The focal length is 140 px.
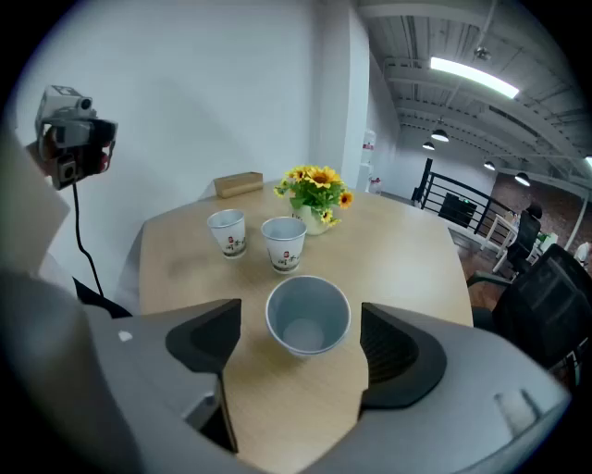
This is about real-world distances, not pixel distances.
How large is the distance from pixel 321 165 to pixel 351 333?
1.30 metres

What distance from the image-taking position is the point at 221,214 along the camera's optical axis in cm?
27.8

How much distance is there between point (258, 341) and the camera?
0.508ft

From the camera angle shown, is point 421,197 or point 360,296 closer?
point 360,296

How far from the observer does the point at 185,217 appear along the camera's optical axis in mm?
446

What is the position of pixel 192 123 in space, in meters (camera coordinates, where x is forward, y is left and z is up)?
(0.431, 0.461, 0.495)

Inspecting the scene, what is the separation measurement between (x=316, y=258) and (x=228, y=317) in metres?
0.24

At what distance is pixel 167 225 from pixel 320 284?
1.848ft

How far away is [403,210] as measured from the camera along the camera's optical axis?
0.56 metres

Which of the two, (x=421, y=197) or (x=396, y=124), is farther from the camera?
(x=396, y=124)

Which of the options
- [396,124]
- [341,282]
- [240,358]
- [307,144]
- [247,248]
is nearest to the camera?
[240,358]

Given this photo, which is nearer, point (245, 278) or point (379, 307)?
point (379, 307)

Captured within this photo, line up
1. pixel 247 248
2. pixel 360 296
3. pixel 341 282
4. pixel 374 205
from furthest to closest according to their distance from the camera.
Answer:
pixel 374 205
pixel 247 248
pixel 341 282
pixel 360 296

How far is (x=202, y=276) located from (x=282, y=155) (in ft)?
2.99

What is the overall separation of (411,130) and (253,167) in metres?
6.38

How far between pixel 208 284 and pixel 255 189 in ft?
1.94

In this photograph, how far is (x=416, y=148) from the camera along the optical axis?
3.70 meters

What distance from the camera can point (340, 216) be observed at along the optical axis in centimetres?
46.9

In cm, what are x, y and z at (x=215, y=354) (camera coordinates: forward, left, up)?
(5.4, 4.3, -6.2)

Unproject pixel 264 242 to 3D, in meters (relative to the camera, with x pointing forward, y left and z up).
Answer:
(0.335, 0.081, -0.016)

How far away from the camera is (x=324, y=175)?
1.002ft

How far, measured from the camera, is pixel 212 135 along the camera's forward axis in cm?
52.1

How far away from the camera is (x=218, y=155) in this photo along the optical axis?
1.929ft
